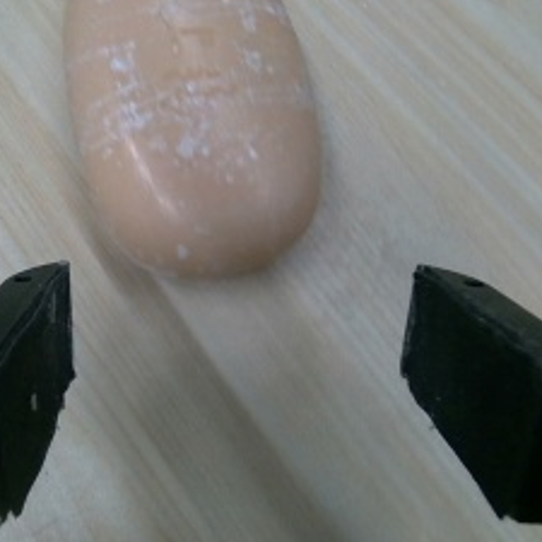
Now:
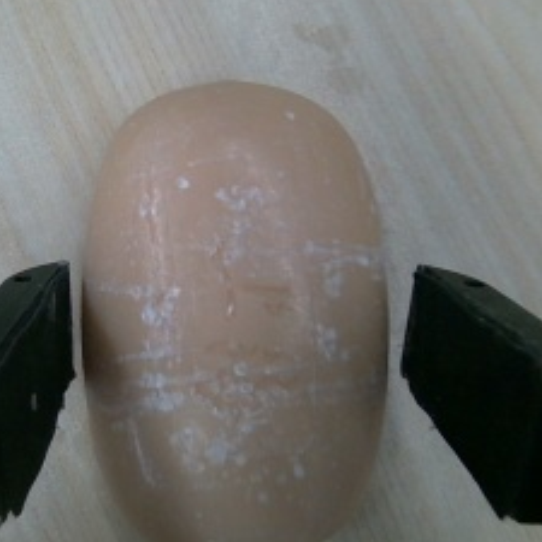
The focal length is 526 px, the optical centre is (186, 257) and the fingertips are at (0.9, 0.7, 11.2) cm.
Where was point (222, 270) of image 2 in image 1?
[164, 23]
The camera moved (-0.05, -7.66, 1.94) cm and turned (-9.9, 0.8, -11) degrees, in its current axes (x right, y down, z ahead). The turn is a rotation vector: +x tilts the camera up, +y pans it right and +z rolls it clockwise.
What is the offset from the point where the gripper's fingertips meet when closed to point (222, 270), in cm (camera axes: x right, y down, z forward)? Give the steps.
Match in image 1: (164, 23)
Lens distortion: small
Corrected for the turn = (164, 23) rotated by (9.9, -0.8, 11) degrees = (213, -96)
Parallax in y = -96 - 270 = -366 px
Pixels from centre = -96 - 257 = -353 px
Depth = (focal length * move down - pixels from centre * move ahead) / parallax = (526 * (-7.66) - (-353) * 1.94) / (-366) = (-4029.16 - (-684.82)) / (-366) = -3344.34 / (-366) = 9.1 cm
Right of the camera = (x - centre x) * depth / focal length = (222 - 186) * 9.1 / 526 = 0.6 cm
Down from the camera = (y - centre y) * depth / focal length = (270 - 257) * 9.1 / 526 = 0.2 cm
From the fingertips = (right, down, depth) - fingertips = (0.6, 0.2, 9.1) - (0.9, 0.7, 11.2) = (-0.3, -0.5, -2.1) cm
If I closed now, would that point be between the fingertips? maybe
